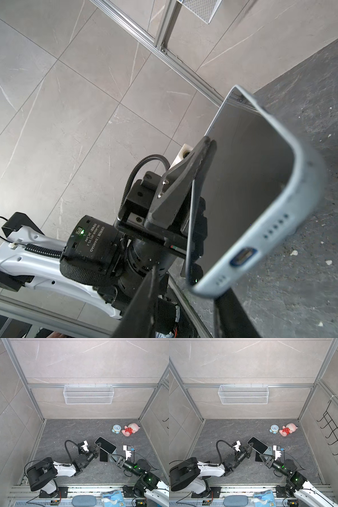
Query: left or right of the jaws: the black motor located at column 93, row 244
Result: left
Query: What distance along the pointing axis separates the jaws from the black motor located at column 93, row 244 (meters)? Number only.
Result: 0.096
